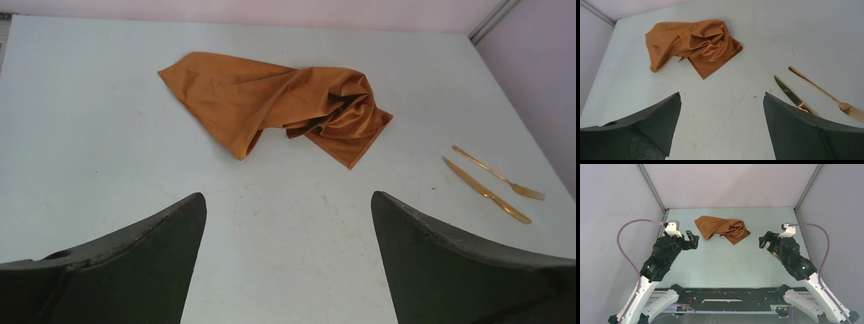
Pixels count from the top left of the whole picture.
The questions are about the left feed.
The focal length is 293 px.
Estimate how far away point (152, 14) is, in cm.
59.9
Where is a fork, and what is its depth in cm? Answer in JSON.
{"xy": [499, 174], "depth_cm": 64.0}
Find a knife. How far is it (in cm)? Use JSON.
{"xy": [486, 191], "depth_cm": 60.7}
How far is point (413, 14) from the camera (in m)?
0.76
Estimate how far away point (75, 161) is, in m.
0.45
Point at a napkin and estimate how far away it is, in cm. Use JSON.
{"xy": [279, 105], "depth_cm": 54.4}
